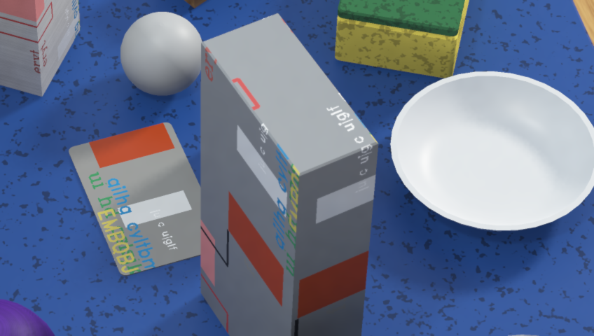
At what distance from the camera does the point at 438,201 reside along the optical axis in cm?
112.9

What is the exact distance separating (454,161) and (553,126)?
0.054 m

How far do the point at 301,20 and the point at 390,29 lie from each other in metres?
0.064

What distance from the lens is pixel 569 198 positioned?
3.698 ft

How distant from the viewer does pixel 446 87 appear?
3.824 ft

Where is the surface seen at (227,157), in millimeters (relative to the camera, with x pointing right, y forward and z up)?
(-30, 991, 4)

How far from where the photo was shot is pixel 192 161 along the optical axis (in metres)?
1.151

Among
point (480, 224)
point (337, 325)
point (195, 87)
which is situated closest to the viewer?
point (337, 325)

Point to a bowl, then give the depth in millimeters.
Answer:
(494,150), 1157 millimeters

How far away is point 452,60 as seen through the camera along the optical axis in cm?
118.1

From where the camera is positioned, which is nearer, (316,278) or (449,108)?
(316,278)

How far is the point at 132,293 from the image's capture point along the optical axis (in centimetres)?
109.7

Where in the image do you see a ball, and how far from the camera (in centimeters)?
(162, 53), 114.8 centimeters

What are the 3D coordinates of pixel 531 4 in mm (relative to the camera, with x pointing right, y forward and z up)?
(124, 1230, 87)

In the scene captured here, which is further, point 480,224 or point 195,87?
point 195,87

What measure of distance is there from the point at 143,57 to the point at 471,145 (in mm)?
169

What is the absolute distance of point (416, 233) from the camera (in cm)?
112.6

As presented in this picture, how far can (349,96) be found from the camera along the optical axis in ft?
3.881

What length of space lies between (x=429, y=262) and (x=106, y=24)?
8.85 inches
